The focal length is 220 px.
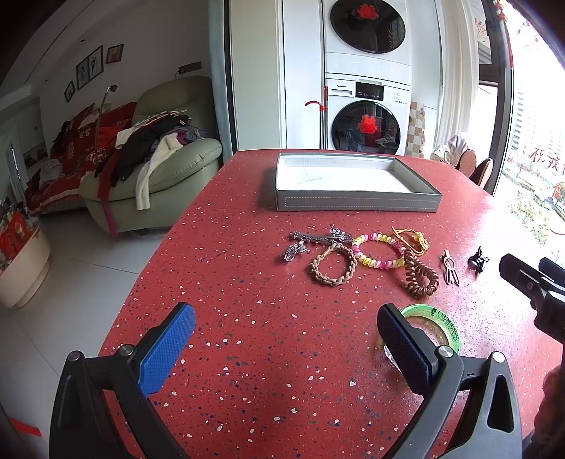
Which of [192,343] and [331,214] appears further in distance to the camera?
[331,214]

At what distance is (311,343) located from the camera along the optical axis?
0.537 feet

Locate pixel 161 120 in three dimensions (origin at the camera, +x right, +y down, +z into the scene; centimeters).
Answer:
(-72.8, -71.5, 99.6)

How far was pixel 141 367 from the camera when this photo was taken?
0.182 feet

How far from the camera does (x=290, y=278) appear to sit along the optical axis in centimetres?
22.3

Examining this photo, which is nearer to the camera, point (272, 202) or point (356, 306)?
point (356, 306)

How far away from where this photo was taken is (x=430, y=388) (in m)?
0.047

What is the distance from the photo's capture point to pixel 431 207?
12.37 inches

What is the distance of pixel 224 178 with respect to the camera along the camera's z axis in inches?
18.07

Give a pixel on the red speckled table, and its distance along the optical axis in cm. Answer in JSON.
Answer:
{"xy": [247, 317], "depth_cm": 18.6}

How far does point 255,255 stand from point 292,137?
1.372 metres

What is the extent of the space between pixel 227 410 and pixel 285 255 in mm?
163

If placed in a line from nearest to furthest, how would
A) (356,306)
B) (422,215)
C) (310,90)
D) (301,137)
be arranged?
(356,306)
(422,215)
(310,90)
(301,137)

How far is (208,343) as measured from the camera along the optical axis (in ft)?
0.540

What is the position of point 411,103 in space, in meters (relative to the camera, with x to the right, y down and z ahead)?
(0.888, -0.971, 1.111)

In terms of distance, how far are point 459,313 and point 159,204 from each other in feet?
4.024

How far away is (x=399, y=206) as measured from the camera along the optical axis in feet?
1.039

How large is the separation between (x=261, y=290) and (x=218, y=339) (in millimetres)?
66
